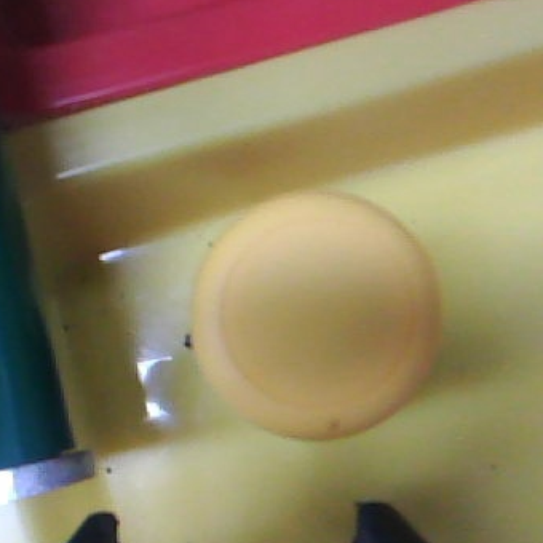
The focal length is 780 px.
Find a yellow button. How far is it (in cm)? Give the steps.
Location: (318, 310)
Edge pixels: (317, 192), (317, 438)
Span in pixels = 438 − 192 = 246 px
True span ≈ 3.7 cm
Depth = focal length × true span ÷ span in pixels = 780 × 3.7 ÷ 246 = 11.7 cm
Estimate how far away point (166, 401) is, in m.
0.194
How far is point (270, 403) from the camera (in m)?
0.117
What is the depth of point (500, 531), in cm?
19.3
